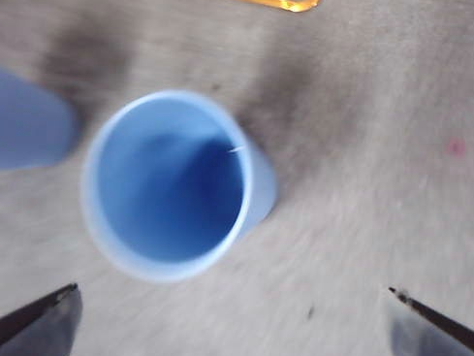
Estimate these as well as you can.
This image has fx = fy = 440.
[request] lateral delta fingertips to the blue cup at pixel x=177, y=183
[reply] 4.0 centimeters left.
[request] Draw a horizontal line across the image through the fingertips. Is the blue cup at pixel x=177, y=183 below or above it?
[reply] Above.
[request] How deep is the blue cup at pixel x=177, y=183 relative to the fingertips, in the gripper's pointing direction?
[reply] Approximately 15.9 centimeters.
